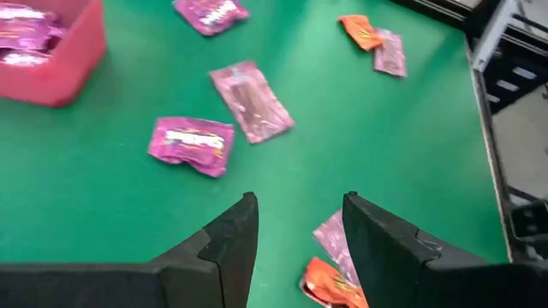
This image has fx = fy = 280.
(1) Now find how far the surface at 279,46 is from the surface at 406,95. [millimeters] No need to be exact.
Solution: ~208 millimeters
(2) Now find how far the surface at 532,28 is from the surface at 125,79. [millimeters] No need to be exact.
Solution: ~807 millimeters
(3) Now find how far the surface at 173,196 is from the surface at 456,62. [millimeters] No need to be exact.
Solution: ~542 millimeters
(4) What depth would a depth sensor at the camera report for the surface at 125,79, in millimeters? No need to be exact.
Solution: ~316 millimeters
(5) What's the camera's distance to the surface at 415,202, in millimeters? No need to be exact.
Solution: ~340 millimeters
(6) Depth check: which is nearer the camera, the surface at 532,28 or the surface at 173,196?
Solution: the surface at 173,196
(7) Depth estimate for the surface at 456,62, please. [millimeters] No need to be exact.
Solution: ~510 millimeters
